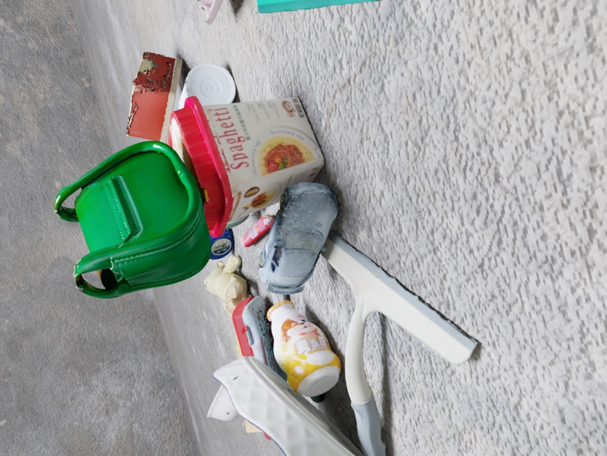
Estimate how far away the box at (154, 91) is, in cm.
89.3
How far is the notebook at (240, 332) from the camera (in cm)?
95.6
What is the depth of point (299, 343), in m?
0.625
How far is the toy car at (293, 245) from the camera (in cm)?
54.9
